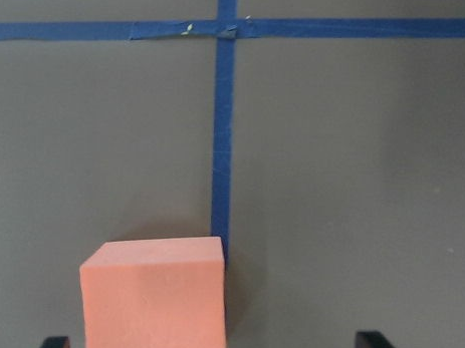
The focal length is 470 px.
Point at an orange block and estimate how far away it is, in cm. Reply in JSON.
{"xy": [154, 293], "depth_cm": 19.1}
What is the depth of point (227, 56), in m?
0.24
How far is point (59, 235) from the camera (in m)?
0.25
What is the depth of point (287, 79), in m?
0.24
